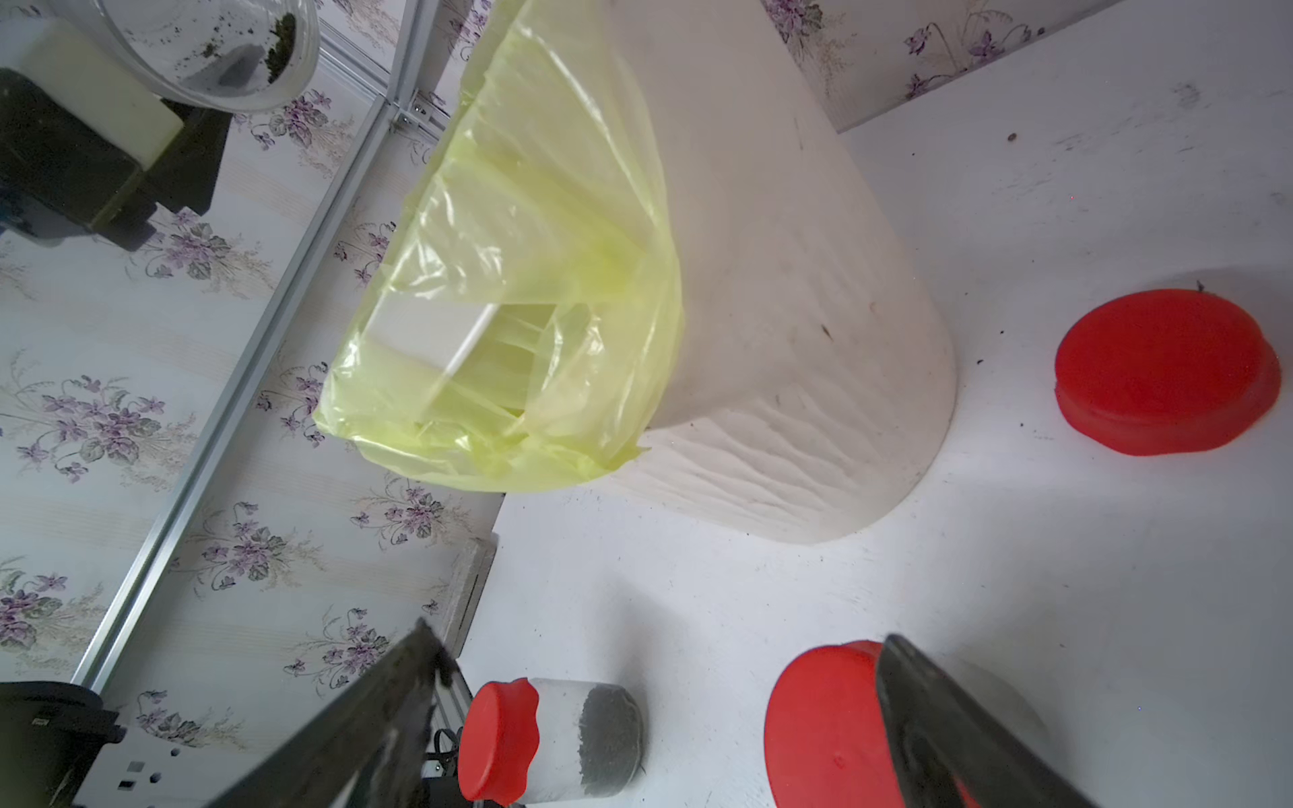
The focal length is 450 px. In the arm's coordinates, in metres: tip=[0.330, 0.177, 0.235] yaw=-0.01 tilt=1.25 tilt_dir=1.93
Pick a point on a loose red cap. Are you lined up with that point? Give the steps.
Loose red cap: at (1165, 372)
Going straight down, the gripper lands at: (1000, 714)
Error right in the picture ~ 0.117 m
Error up in the picture ~ 0.114 m
Picture right, in the arm's axes = (cos(yaw), sin(yaw)) = (cos(-0.01), sin(-0.01)) = (1.000, -0.010)
Picture up, in the arm's axes = (-sin(yaw), cos(yaw)) = (0.010, 1.000)
Move = error right * picture right + error up * picture up = 0.117 * (1.000, -0.010) + 0.114 * (0.010, 1.000) = (0.118, 0.113) m
Goal = tip + move = (0.330, 0.177) + (0.118, 0.113) = (0.448, 0.290) m
Distance to move = sqrt(0.118**2 + 0.113**2) = 0.163 m
Lined up (within 0.02 m)? 0.163 >= 0.02, so no
